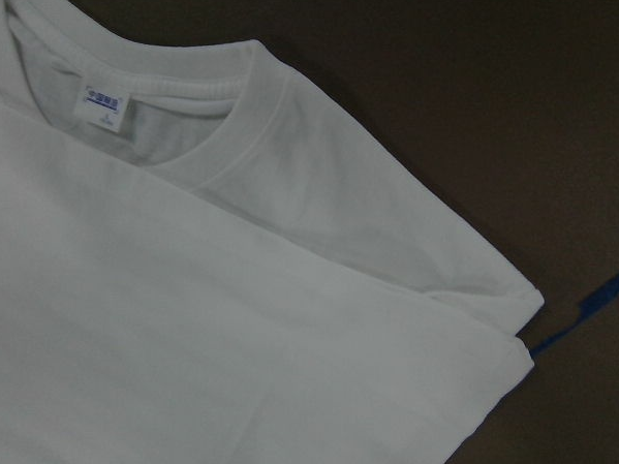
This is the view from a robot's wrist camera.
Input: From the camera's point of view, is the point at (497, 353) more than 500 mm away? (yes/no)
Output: no
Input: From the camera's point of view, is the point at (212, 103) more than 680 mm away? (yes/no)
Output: no
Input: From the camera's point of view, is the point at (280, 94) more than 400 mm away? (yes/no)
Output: no
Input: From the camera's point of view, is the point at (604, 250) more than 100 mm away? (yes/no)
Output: yes
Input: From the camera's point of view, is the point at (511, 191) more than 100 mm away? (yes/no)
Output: yes
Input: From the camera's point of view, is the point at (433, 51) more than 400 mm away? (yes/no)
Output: no
